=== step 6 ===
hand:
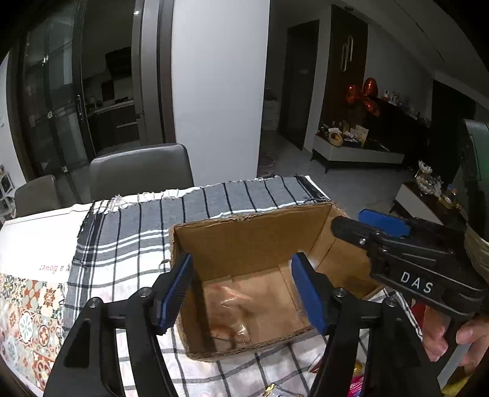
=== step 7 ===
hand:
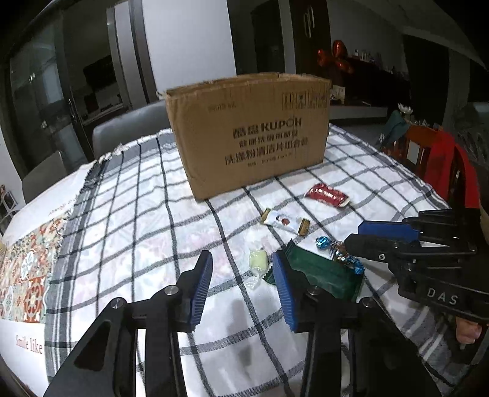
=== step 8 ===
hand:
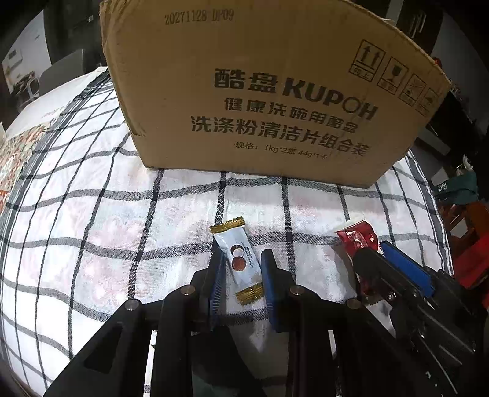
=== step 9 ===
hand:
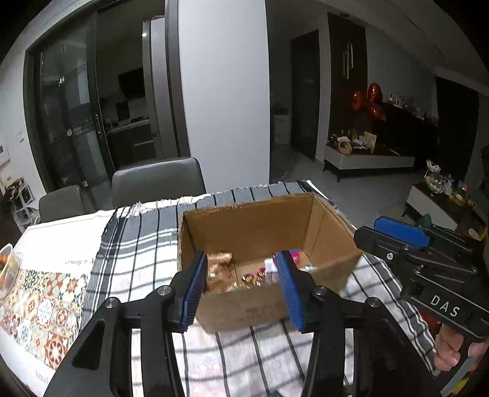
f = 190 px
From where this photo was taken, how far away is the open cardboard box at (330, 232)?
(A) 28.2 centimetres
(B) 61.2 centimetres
(A) 28.2 centimetres
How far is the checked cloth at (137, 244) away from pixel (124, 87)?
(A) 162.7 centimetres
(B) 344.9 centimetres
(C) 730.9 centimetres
(B) 344.9 centimetres
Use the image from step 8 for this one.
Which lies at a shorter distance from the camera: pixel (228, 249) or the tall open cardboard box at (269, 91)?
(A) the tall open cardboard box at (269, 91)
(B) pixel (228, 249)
(A) the tall open cardboard box at (269, 91)
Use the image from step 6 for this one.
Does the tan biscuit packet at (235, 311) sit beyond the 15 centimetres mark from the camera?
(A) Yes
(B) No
(A) Yes
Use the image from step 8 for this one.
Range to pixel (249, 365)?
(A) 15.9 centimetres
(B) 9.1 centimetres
(B) 9.1 centimetres
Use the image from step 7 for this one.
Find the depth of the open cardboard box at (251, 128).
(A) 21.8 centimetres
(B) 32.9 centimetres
(A) 21.8 centimetres
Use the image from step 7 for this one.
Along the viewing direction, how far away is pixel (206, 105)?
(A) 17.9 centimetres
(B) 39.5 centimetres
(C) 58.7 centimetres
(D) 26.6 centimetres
(A) 17.9 centimetres
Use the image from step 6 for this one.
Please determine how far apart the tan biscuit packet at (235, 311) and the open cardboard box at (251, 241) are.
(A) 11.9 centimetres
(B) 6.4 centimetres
(A) 11.9 centimetres
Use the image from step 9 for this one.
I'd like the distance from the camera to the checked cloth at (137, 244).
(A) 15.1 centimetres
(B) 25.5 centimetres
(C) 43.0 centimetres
(C) 43.0 centimetres
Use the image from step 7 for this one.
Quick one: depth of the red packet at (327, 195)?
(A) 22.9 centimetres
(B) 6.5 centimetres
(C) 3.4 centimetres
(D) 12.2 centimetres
(A) 22.9 centimetres
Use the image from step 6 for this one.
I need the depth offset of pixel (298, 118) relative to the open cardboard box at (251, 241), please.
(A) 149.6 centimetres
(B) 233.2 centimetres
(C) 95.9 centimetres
(B) 233.2 centimetres
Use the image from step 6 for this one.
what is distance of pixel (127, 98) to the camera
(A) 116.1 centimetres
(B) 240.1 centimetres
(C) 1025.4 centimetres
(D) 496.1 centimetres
(B) 240.1 centimetres
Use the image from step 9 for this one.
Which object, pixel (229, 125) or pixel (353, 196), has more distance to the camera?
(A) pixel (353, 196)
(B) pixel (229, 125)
(A) pixel (353, 196)
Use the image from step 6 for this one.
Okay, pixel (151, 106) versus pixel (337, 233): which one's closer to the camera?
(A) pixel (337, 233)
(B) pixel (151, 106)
(A) pixel (337, 233)
